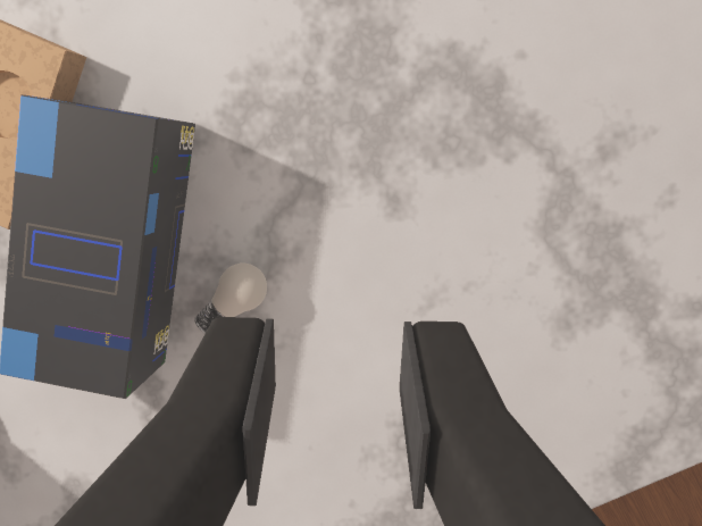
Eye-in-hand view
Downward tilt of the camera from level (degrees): 79
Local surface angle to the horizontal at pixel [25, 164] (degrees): 0
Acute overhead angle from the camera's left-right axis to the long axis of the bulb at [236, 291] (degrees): 46
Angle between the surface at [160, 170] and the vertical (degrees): 0
